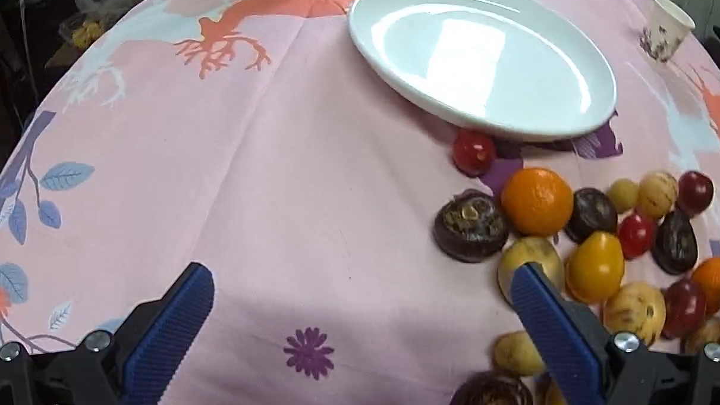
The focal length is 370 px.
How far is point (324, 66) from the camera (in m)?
0.30
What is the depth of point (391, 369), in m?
0.16
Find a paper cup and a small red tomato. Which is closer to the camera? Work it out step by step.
Paper cup: at (653, 44), depth ≈ 35.2 cm
Small red tomato: at (475, 151), depth ≈ 22.8 cm
Comparison: 22.8 < 35.2
Answer: small red tomato
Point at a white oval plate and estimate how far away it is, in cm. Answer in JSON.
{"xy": [478, 55], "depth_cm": 32.2}
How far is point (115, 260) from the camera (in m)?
0.18
